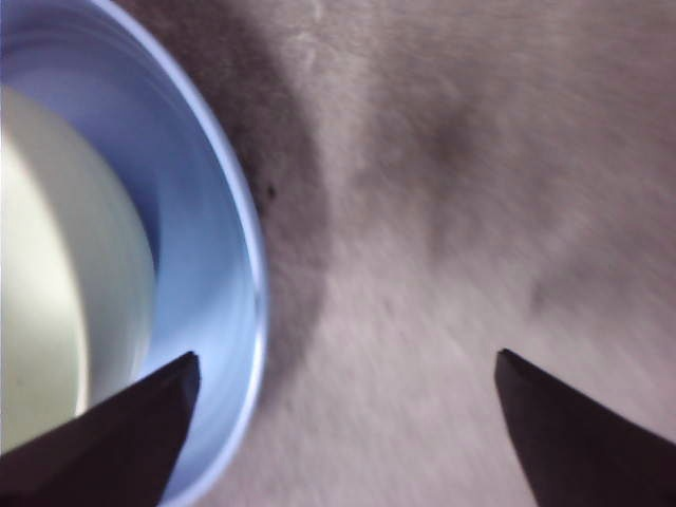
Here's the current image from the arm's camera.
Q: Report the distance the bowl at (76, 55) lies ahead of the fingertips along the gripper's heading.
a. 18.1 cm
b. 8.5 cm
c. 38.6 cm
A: b. 8.5 cm
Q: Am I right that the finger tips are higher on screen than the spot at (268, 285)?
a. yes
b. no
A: b. no
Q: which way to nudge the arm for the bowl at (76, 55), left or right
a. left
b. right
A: a. left
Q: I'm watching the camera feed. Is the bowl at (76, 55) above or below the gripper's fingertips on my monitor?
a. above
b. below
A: a. above
